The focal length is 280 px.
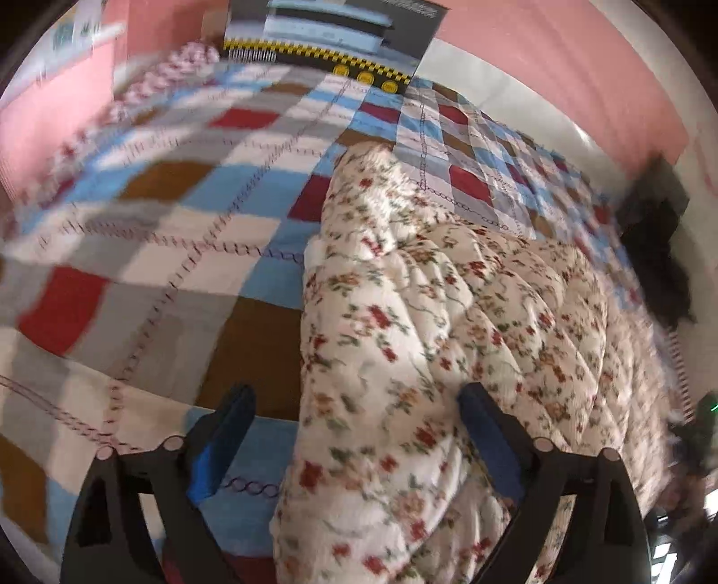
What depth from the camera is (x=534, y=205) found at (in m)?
0.378

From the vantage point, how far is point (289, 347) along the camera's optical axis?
138mm

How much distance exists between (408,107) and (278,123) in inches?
11.53

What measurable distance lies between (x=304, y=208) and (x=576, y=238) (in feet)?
1.713

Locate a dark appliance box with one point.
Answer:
(332, 35)

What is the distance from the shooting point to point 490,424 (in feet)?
0.255

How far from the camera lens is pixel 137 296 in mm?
119

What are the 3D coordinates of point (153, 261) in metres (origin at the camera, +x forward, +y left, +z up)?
(0.132, 0.121, 0.028)

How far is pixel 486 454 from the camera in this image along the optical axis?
7.6 centimetres

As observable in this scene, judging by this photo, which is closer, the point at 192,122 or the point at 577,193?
the point at 192,122

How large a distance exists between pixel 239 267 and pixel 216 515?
133mm

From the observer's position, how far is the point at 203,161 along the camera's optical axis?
188mm

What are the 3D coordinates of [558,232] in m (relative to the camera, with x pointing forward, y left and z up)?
(0.369, -0.353, 0.132)

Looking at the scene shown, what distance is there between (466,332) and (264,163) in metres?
0.209

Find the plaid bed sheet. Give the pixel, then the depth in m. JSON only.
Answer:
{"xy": [179, 269], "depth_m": 0.136}

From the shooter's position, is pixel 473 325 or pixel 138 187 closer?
pixel 473 325

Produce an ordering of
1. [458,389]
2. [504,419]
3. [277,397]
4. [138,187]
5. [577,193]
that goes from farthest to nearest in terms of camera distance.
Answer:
[577,193] > [138,187] > [277,397] > [458,389] > [504,419]

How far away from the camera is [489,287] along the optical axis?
131mm

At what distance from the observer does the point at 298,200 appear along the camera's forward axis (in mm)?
196
